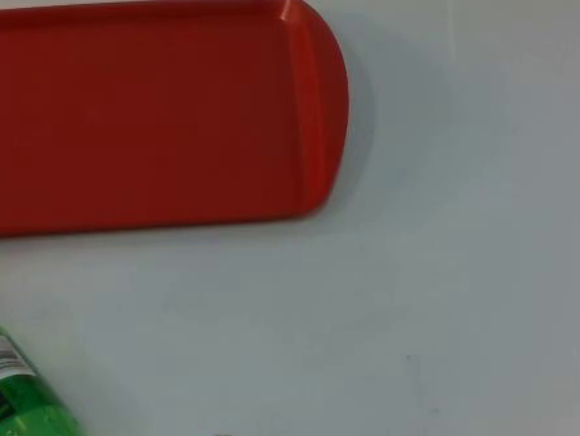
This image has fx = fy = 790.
What depth does the camera see the red tray at (x=101, y=114) at?
(1) 314 millimeters (2) 604 millimeters
=> (2) 604 millimeters
What is the distance between the camera and the point at (x=124, y=11)?
(1) 684 millimeters (2) 316 millimeters
=> (1) 684 millimeters
What distance is there between the red tray at (x=101, y=114) and the point at (x=18, y=50)?
(1) 62 millimeters (2) 33 millimeters (3) 215 millimeters (4) 115 millimeters
=> (4) 115 millimeters
How far is it from the point at (x=425, y=265) over to the point at (x=124, y=11)?
(1) 165 millimeters (2) 355 millimeters
=> (2) 355 millimeters
Is the gap between the camera and the point at (x=368, y=330) smaller than 1000 millimeters?
(1) No (2) Yes
=> (2) Yes
Please report the distance between the lens and the point at (x=562, y=22).
(1) 384 millimeters (2) 671 millimeters
=> (2) 671 millimeters
Please report the distance between the lens and the point at (x=493, y=193).
(1) 1091 millimeters (2) 538 millimeters
=> (2) 538 millimeters
Depth to the point at (x=382, y=179), please.
(1) 154 millimeters (2) 551 millimeters (3) 360 millimeters (4) 235 millimeters
=> (2) 551 millimeters
